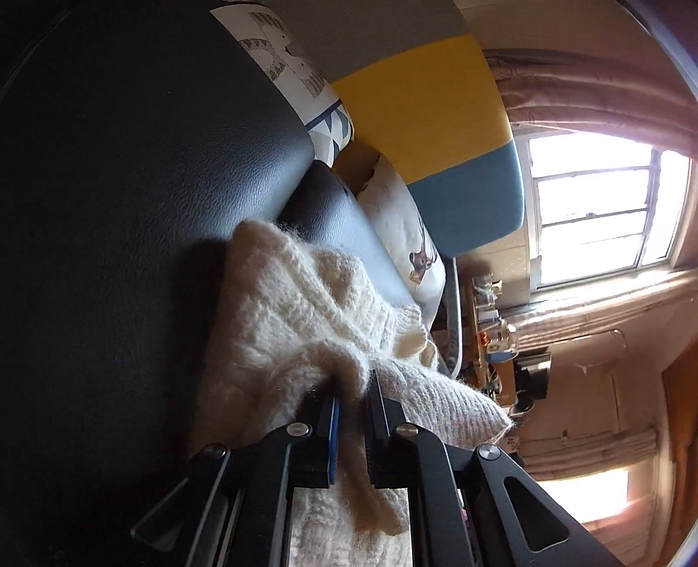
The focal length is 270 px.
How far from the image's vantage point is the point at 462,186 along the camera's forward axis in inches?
29.45

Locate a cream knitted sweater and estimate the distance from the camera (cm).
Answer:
[288,314], 12.5 cm

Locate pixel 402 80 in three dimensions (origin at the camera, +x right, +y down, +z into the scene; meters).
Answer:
(0.141, -0.581, 0.506)

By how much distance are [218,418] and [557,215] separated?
5.316 ft

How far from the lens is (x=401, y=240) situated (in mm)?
668

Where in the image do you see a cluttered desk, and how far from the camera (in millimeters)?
[480,320], 1302 millimeters

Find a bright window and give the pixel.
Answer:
(601, 201)

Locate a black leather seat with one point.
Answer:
(131, 183)

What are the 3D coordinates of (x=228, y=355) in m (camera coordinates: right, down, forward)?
(-0.052, 0.022, 0.105)

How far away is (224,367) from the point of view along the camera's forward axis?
104 mm

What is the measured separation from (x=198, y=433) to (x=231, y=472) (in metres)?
0.044

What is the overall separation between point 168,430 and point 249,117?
196 millimetres

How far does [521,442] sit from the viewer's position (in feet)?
7.350

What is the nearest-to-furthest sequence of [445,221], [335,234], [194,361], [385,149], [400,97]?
1. [194,361]
2. [335,234]
3. [400,97]
4. [385,149]
5. [445,221]

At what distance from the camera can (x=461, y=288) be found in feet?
4.595

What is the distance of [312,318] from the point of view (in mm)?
133

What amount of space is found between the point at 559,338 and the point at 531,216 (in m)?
0.959

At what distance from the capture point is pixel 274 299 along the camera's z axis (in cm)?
12.1

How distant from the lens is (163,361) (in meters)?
0.089

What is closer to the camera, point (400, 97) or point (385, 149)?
point (400, 97)

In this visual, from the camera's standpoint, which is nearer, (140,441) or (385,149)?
(140,441)
